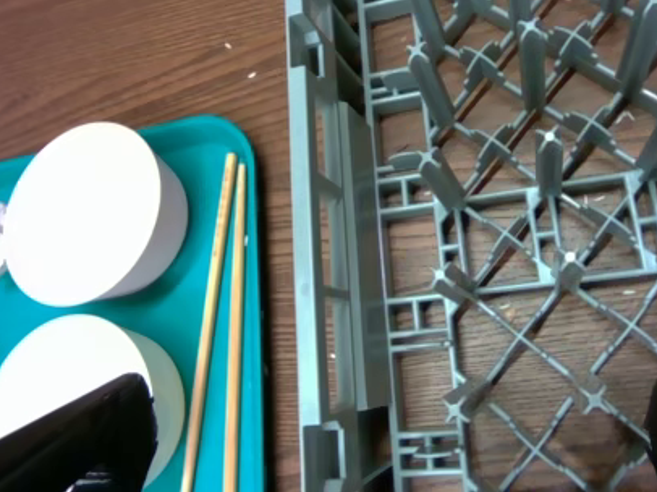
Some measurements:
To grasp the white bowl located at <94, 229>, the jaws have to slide left.
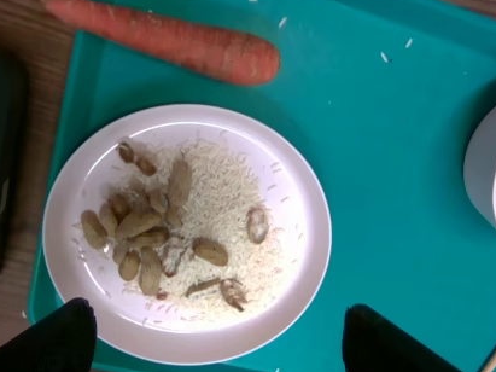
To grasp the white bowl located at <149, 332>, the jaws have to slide left.
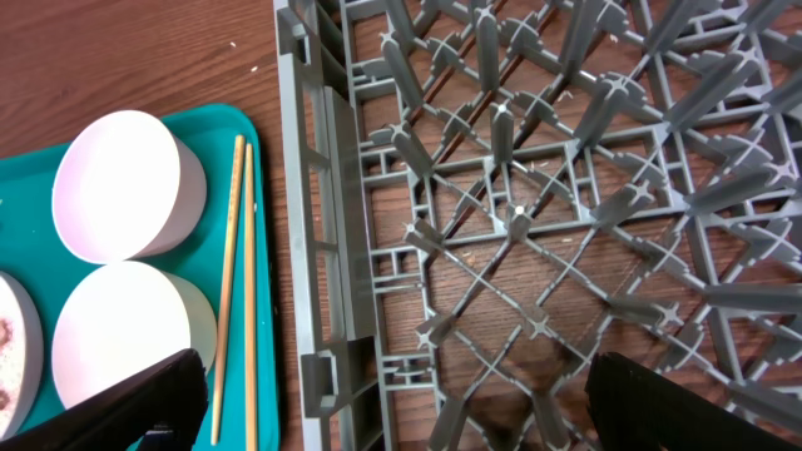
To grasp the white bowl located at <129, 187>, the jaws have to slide left.
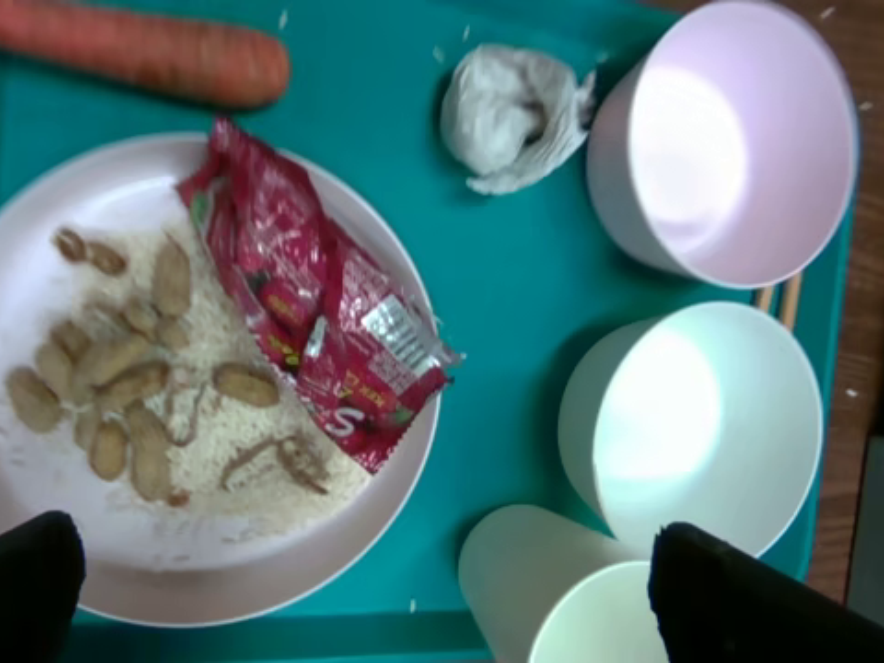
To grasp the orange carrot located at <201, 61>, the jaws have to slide left.
